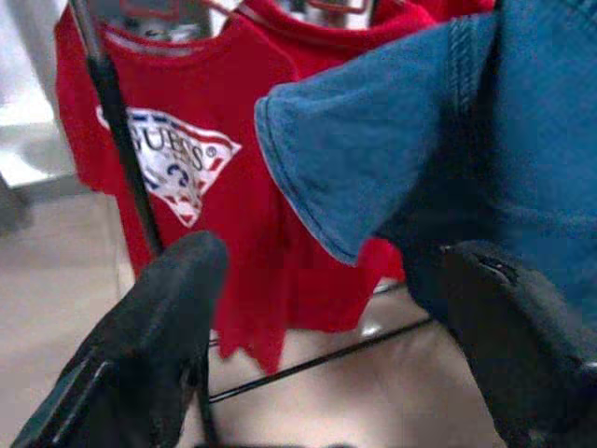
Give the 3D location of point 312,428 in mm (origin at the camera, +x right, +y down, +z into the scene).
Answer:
(23, 441, 806)

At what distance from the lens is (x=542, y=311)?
2.61 inches

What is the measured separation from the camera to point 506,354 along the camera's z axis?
0.072 meters

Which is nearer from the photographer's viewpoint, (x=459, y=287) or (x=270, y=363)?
(x=459, y=287)

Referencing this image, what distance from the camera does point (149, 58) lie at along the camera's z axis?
0.429 m

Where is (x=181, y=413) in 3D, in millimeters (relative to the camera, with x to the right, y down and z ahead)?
(-22, 36, 70)

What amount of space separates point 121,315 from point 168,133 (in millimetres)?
471

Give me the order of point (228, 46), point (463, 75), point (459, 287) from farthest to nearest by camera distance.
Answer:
point (228, 46) > point (463, 75) > point (459, 287)

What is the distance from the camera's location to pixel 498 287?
0.247ft

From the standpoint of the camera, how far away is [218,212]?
1.760 ft

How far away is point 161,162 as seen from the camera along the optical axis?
0.533 m

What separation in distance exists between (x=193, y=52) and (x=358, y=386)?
77.0 cm

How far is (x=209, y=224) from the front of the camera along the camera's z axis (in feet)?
1.822

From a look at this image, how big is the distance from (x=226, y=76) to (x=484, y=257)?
15.20 inches

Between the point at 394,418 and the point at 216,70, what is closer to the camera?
the point at 216,70

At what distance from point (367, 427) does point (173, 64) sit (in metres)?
0.785

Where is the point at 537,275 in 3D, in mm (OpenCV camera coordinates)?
(46, 10, 73)

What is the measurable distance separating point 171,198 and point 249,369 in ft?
1.655

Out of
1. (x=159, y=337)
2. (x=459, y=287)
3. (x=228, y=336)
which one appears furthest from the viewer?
(x=228, y=336)

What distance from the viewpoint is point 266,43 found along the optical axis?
370mm

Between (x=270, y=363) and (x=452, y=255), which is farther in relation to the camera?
(x=270, y=363)

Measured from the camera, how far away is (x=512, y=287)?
0.238 ft

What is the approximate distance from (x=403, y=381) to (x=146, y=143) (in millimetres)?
756
